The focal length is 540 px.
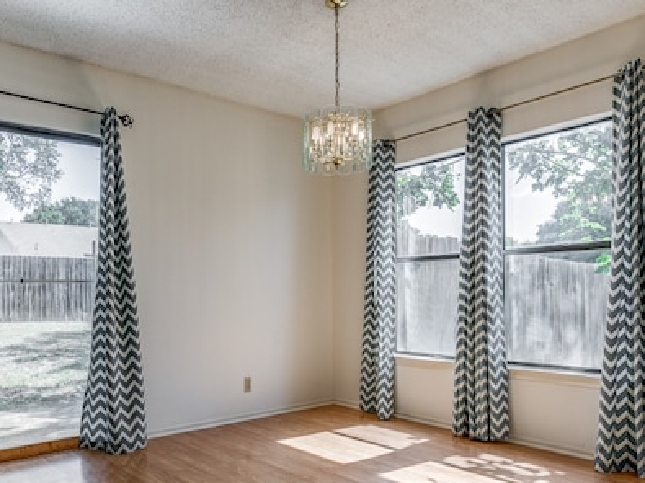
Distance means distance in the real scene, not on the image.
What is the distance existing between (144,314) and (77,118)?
5.28 ft

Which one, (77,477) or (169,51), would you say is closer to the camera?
(77,477)

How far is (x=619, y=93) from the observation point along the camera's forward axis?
3.91 m

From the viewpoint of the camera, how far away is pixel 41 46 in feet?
12.5

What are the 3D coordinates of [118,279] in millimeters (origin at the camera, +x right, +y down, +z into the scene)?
(-1548, 290, 3939)

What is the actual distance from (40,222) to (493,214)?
3481mm

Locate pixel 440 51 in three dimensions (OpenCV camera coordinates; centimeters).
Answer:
(85, -140, 432)

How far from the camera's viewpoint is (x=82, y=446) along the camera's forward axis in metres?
3.81

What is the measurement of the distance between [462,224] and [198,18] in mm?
2588

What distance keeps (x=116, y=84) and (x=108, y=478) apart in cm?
300

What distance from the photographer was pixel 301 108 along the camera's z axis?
17.8 feet

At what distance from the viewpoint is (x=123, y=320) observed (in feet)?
12.8

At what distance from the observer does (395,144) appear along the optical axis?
5349 millimetres

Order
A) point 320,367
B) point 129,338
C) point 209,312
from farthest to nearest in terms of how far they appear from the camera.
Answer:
point 320,367 → point 209,312 → point 129,338

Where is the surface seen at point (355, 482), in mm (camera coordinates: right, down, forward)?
(198, 1500, 3305)

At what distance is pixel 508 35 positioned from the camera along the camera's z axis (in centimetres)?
412

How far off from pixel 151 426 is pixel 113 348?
83 cm

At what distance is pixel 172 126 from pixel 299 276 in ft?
6.30

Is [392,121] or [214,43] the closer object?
[214,43]

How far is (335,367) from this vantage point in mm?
5704

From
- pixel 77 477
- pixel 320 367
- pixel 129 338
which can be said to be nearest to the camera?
pixel 77 477

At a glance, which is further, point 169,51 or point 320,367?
point 320,367

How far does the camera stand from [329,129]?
10.7ft
